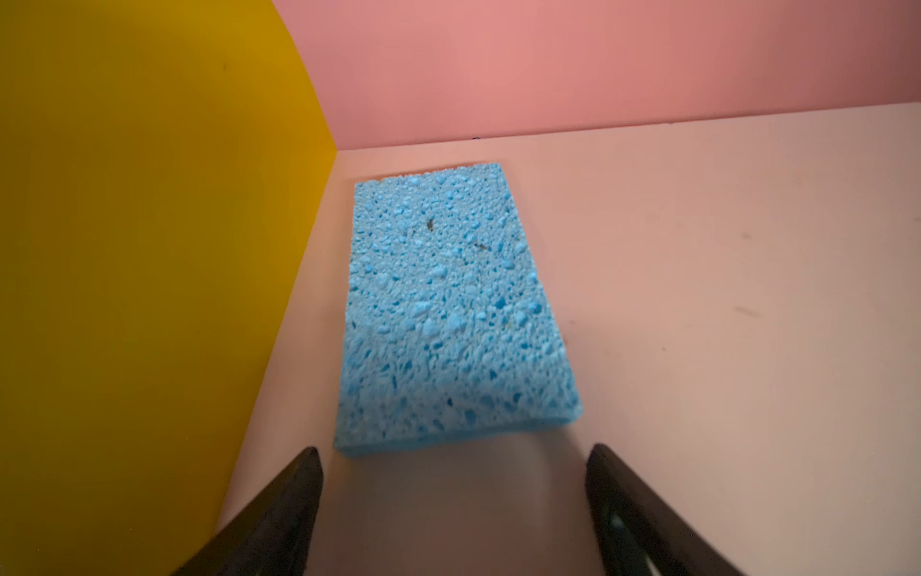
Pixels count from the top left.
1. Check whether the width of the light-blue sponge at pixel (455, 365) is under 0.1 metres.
Yes.
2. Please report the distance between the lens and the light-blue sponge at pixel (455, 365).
10.6 centimetres.
